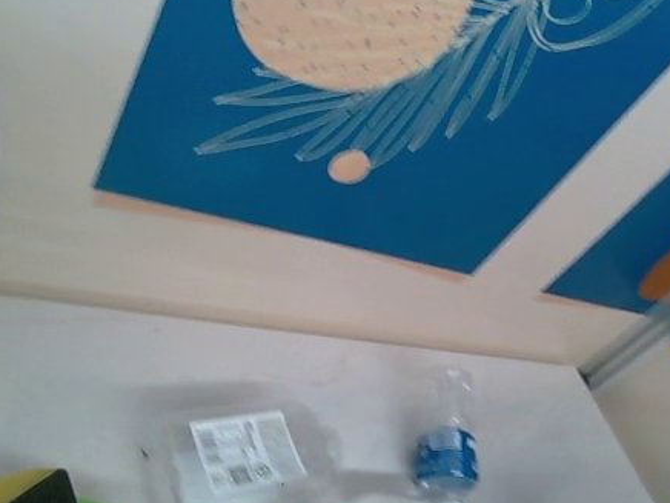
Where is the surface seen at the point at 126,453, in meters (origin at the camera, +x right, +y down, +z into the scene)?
(-0.163, 0.158, 0.475)

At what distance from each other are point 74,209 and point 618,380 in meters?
0.835

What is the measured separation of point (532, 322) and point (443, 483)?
314 millimetres

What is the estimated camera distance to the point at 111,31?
0.394 m

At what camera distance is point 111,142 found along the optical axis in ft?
1.480

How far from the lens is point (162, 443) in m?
0.455

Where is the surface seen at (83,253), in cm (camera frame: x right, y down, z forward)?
(-21.1, 0.2, 51.8)

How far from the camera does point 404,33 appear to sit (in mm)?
445

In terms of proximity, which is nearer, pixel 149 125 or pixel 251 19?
pixel 251 19

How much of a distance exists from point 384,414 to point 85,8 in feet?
1.538

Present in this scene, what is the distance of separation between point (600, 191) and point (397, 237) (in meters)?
0.231

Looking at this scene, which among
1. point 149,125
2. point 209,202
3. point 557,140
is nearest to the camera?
point 149,125

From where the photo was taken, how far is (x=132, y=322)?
56.6cm

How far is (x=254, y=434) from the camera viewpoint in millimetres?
486

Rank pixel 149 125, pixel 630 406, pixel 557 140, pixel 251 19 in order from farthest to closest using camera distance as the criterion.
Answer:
pixel 630 406
pixel 557 140
pixel 149 125
pixel 251 19

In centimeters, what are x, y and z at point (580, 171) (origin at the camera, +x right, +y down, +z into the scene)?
(25.0, -8.2, 60.7)

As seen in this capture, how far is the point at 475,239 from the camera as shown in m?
0.645

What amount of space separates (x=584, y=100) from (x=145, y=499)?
19.58 inches

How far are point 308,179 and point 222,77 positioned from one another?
4.78 inches

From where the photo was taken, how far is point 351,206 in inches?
22.07

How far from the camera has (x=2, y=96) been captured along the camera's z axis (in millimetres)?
406

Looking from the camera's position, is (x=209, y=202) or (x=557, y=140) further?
(x=557, y=140)

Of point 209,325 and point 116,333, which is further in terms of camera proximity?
point 209,325
